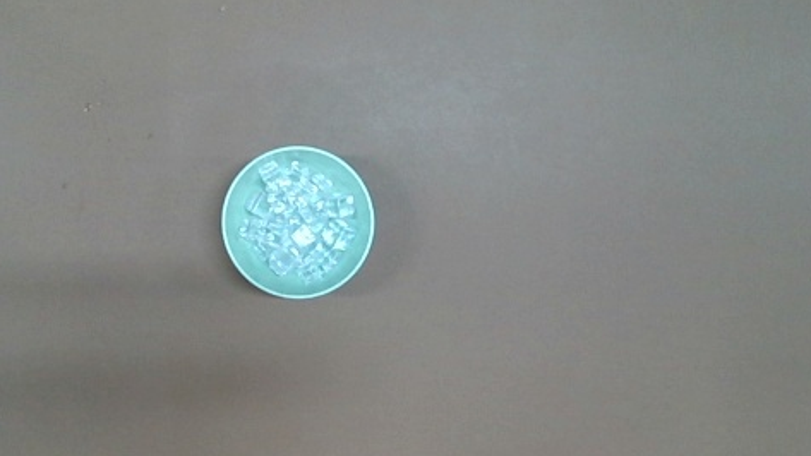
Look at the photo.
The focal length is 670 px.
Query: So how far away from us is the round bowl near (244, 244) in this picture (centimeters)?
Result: Depth: 60.4 centimeters.
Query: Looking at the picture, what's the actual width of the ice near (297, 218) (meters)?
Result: Close to 0.103 meters.
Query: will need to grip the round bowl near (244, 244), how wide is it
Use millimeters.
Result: Probably around 136 millimeters.
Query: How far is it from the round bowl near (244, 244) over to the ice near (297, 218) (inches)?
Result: About 2.1 inches.
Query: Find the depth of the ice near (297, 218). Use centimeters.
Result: Depth: 60.7 centimeters.
